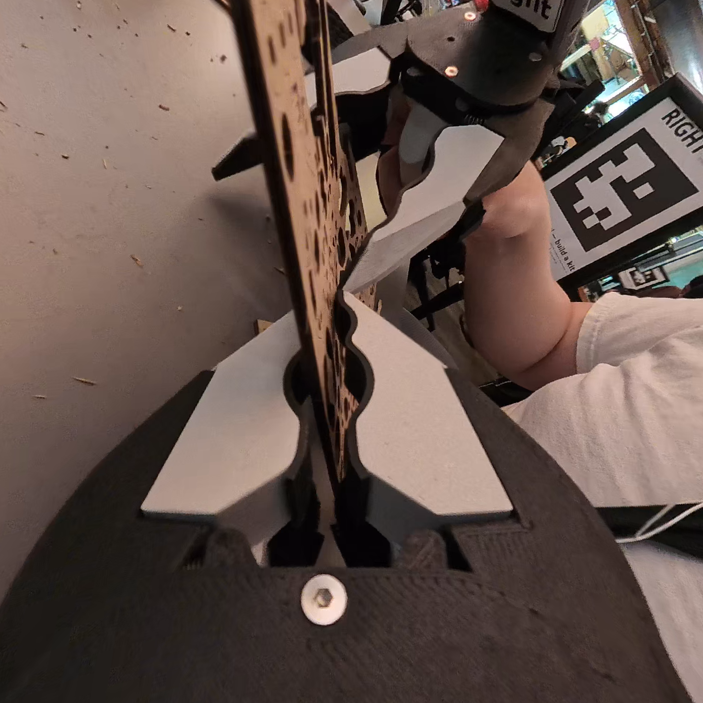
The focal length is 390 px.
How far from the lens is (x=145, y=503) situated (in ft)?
0.22

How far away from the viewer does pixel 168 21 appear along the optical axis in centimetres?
20.1

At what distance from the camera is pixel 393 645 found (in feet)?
0.16

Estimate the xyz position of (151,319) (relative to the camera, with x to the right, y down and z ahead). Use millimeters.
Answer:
(-71, -12, 133)

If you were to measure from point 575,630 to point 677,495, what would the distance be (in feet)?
0.86

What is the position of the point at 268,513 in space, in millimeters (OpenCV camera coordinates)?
(-15, 29, 71)

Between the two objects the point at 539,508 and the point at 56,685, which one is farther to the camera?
the point at 539,508

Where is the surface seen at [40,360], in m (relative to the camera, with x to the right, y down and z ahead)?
(-0.087, 0.002, 0.104)

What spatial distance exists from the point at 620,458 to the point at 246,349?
0.931 ft

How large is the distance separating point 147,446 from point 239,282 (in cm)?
10.9

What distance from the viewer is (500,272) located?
1.137 feet

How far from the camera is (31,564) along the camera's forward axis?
0.190ft

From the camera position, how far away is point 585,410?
12.36 inches

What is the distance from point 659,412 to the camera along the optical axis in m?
0.29

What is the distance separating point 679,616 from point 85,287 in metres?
0.31

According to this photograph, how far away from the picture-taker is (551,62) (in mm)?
181

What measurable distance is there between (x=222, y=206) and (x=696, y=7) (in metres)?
6.94

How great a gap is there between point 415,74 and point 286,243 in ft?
0.55

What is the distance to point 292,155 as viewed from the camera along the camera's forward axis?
0.213 feet
